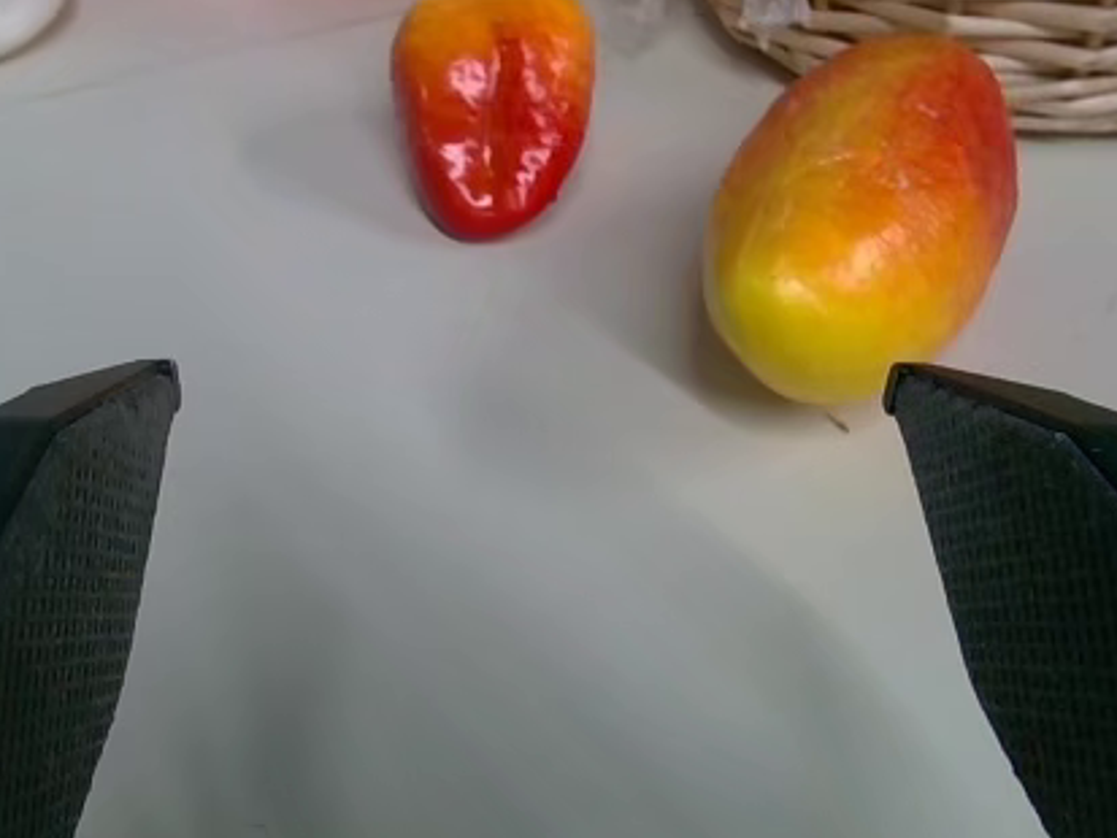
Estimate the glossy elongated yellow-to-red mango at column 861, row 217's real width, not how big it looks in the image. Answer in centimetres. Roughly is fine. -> 6
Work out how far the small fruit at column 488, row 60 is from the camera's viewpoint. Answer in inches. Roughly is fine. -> 10
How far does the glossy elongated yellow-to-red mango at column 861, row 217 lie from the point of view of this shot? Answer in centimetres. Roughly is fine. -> 19
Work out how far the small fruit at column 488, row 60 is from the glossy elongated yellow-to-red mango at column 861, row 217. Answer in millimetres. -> 107
